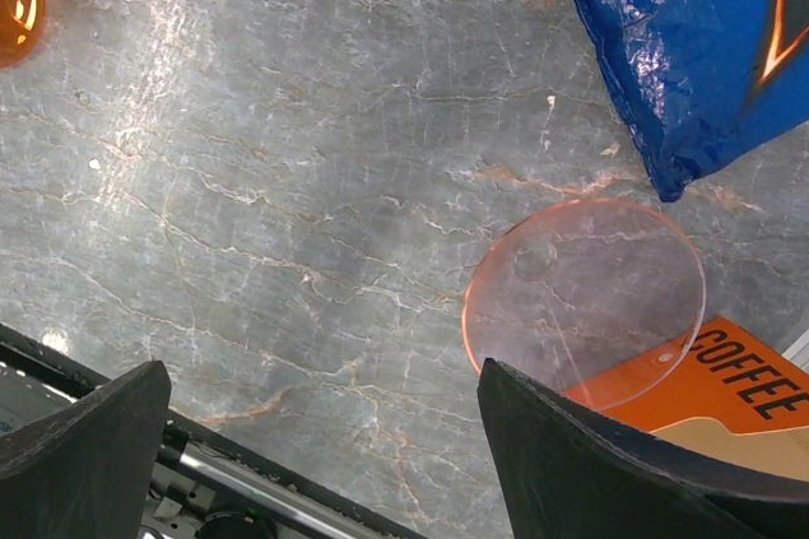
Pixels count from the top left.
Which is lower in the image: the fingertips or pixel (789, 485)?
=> pixel (789, 485)
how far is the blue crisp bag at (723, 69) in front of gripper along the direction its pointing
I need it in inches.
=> approximately 7.2 in
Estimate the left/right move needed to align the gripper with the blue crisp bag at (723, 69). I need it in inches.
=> 7.9 in to the right
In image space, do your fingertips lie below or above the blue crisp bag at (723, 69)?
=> below
